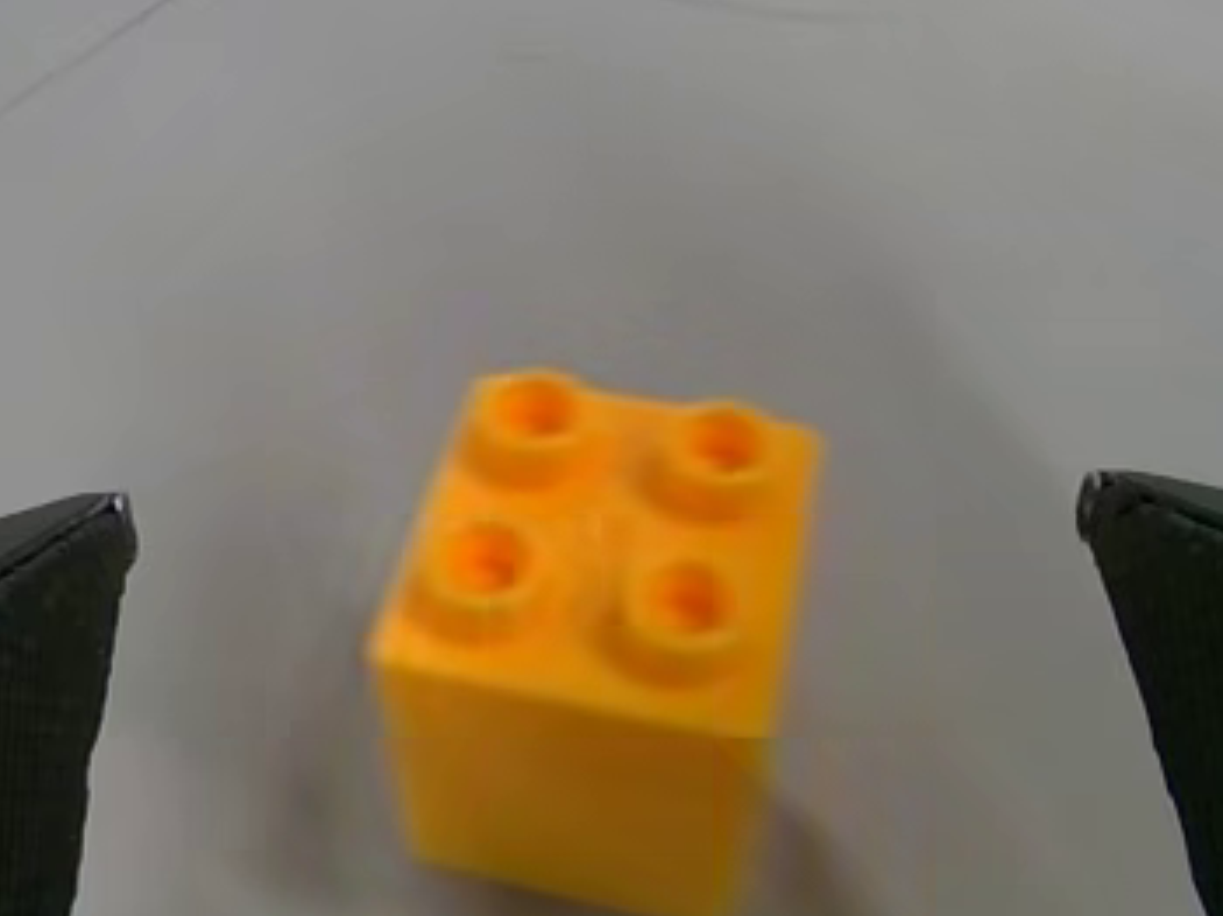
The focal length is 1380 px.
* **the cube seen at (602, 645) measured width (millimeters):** 32
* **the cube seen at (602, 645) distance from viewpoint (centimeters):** 10.7
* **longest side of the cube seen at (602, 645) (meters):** 0.046
